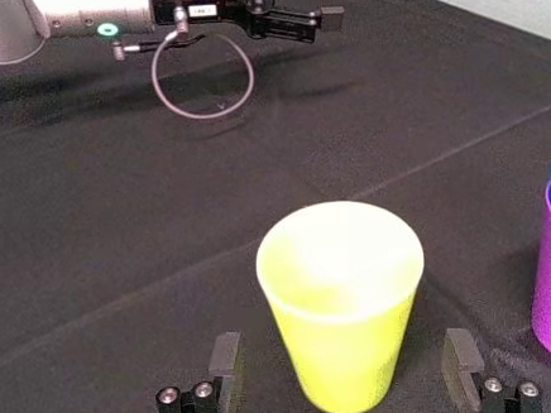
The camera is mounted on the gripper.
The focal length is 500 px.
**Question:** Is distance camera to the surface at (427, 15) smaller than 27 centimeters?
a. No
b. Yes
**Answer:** a

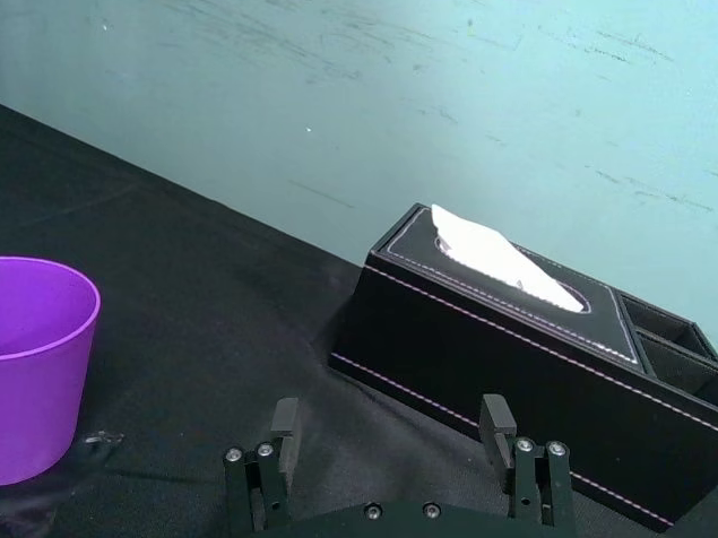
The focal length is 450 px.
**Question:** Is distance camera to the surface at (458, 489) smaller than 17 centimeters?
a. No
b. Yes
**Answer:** a

